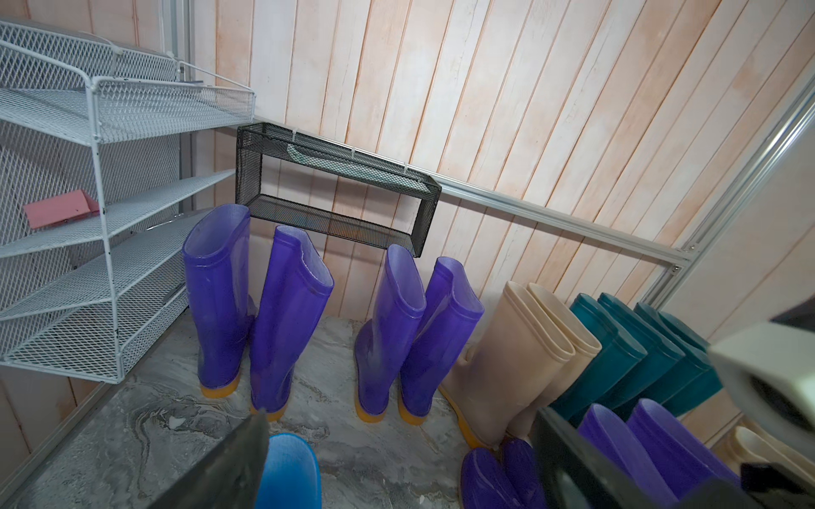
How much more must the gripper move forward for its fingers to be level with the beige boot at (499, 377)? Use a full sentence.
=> Measured along the approach axis, the fingertips are short of the beige boot at (499, 377) by 27.2 cm.
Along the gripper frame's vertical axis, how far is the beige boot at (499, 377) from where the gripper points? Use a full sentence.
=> The gripper's vertical error to the beige boot at (499, 377), expressed in its own frame, is 28.3 cm down.
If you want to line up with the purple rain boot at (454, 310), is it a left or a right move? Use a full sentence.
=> Horizontally, the purple rain boot at (454, 310) is offset from the gripper to the right.
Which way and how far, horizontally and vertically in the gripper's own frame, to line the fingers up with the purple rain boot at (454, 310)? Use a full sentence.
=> Aligning the claw with the purple rain boot at (454, 310) in the gripper frame takes 7.7 cm to the right and 15.4 cm down.
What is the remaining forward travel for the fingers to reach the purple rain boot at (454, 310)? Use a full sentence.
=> Along the tool axis, the purple rain boot at (454, 310) sits beyond the tool tip by 26.9 cm.
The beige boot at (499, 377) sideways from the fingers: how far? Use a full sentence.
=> I need to move sideways to line up with the beige boot at (499, 377), and the move is 16.2 cm to the right.
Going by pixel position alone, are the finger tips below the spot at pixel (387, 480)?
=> No.
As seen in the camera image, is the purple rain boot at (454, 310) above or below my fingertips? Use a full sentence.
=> In the camera image, the purple rain boot at (454, 310) is above the fingertips.
